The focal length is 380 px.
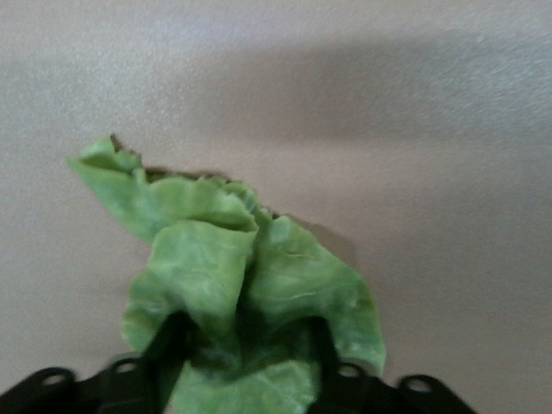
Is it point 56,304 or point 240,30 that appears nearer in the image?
point 240,30

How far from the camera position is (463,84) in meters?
0.125

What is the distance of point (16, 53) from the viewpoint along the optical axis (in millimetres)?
125

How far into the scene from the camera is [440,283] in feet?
0.482

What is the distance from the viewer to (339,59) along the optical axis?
124 millimetres

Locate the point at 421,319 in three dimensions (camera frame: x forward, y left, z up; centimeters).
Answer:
(15.2, -5.8, -4.5)

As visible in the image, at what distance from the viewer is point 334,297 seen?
0.455 feet

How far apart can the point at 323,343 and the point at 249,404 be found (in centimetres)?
4.3

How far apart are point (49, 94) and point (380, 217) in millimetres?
125

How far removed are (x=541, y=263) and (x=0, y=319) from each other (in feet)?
0.717

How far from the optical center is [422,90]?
126 millimetres

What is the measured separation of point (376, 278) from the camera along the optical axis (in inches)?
5.77

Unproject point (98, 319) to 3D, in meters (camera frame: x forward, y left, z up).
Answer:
(0.155, 0.073, -0.047)

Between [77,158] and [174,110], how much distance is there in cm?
3.9

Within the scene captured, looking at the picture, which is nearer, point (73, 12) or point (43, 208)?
point (73, 12)

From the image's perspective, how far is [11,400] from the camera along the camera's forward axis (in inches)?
3.81

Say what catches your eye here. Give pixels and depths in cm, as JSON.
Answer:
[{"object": "bunched leaf", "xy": [213, 257], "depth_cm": 12.7}]

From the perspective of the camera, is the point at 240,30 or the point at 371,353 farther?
the point at 371,353
